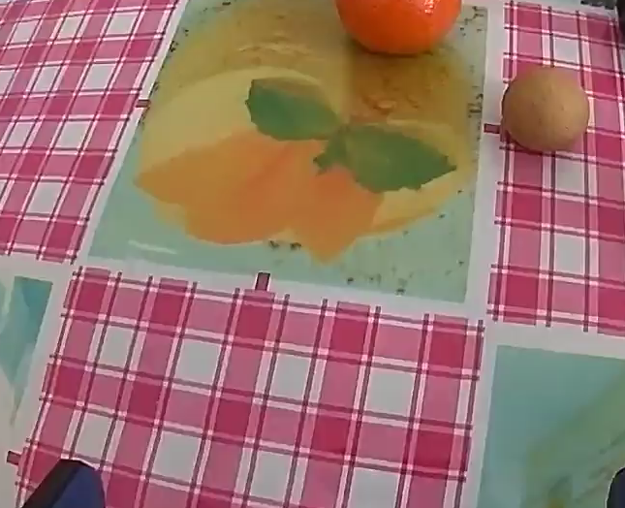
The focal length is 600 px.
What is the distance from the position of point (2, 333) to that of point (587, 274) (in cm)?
17.9

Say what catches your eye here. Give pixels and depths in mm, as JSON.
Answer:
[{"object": "desk", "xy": [279, 405], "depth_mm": 152}]

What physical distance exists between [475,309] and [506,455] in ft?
0.130

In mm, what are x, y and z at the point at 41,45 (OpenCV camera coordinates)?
(-117, -90, 226)

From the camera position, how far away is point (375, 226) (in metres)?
0.169

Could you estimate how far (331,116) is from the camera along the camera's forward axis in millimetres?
186

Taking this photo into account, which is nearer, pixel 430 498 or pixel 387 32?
pixel 430 498

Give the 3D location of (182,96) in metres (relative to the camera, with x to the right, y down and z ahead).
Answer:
(-0.045, -0.055, 0.200)

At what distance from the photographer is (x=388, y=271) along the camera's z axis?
0.533 feet

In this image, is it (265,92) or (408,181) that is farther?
(265,92)

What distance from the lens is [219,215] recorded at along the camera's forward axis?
17.7 centimetres

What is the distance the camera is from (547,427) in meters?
0.139

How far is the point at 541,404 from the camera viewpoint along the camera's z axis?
0.141 m

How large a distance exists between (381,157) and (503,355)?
6.9 centimetres

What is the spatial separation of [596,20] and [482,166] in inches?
3.28

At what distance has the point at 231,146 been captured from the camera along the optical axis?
0.615 ft

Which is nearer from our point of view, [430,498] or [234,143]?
[430,498]

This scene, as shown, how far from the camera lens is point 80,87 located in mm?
211
